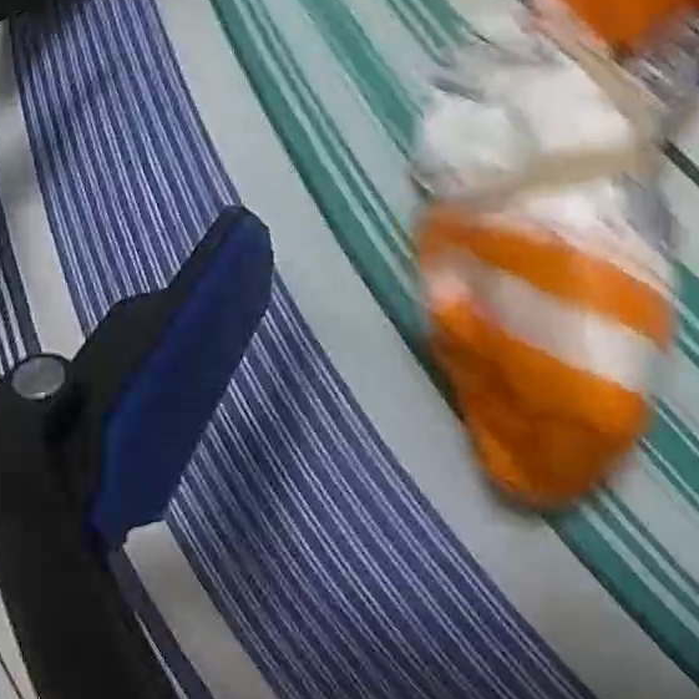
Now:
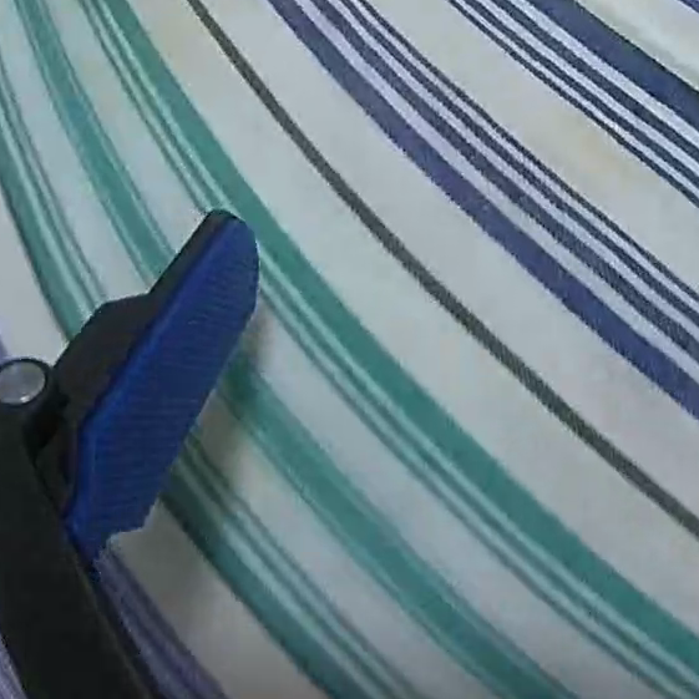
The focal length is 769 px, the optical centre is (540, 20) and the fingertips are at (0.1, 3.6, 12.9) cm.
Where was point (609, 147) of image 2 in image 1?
out of view
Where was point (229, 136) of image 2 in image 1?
[518, 69]
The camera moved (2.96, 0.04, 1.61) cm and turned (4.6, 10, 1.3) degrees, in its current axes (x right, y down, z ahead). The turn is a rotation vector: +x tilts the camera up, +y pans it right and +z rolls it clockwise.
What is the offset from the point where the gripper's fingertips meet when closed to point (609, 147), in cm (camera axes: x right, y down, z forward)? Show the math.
In image 1: out of view, so can't triangulate
Estimated depth: about 13.9 cm
Right of the camera = (x - centre x) * depth / focal length = (609 - 540) * 13.9 / 769 = 1.2 cm
Down from the camera = (y - centre y) * depth / focal length = (147 - 20) * 13.9 / 769 = 2.3 cm
Offset = (right, down, depth) - fingertips = (1.2, 2.3, 13.9) - (0.1, 3.6, 12.9) = (1.1, -1.3, 1.0) cm
Would closing now pinch that exact spot? maybe
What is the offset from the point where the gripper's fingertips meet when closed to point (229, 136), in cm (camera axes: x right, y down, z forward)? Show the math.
In image 1: (518, 69)
Lens distortion: too large to triangulate
Estimated depth: about 14.3 cm
Right of the camera: about -6.2 cm
Down from the camera: about 2.3 cm
Offset = (right, down, depth) - fingertips = (-6.2, 2.3, 14.3) - (0.1, 3.6, 12.9) = (-6.3, -1.3, 1.4) cm
Would closing now pinch that exact spot? no
